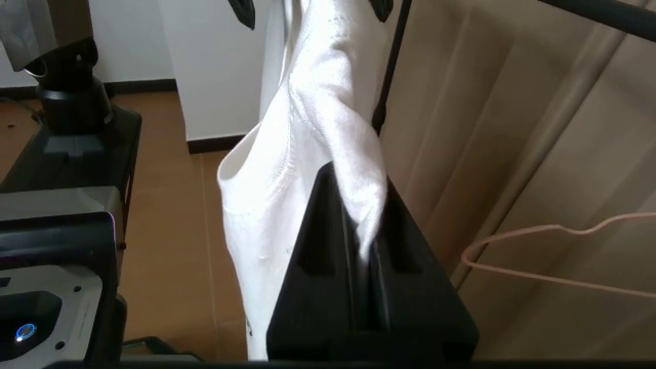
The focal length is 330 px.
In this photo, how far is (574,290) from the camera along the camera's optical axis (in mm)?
693

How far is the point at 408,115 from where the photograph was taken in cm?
119.5

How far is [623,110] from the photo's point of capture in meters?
0.554

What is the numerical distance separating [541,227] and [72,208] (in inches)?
33.89

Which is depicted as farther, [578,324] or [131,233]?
[131,233]

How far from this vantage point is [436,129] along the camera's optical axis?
1.058 m

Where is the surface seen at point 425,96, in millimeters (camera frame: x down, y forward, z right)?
(-289, 1082, 321)

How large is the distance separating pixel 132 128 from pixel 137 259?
1.177m

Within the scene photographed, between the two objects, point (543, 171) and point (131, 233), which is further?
point (131, 233)

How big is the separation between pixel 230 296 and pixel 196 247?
345 mm

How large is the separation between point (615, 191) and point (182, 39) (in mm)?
1739

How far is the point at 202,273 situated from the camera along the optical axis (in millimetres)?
1516

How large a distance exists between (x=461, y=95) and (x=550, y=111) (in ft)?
0.909

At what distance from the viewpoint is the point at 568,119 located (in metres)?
0.642

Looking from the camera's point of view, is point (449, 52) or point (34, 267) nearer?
point (34, 267)

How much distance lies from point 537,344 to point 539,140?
1.689ft

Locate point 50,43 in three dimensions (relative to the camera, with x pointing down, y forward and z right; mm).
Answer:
(-184, 424, -360)

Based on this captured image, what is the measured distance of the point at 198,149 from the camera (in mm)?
2082

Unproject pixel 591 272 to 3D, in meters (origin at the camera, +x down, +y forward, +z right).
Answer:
(0.173, 0.653, 0.526)

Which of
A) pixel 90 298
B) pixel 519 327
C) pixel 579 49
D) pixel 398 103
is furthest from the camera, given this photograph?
pixel 398 103

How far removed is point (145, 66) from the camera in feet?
7.050

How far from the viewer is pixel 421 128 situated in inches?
44.81

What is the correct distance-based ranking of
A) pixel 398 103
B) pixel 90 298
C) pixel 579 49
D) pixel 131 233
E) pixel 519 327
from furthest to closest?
pixel 131 233
pixel 398 103
pixel 519 327
pixel 579 49
pixel 90 298
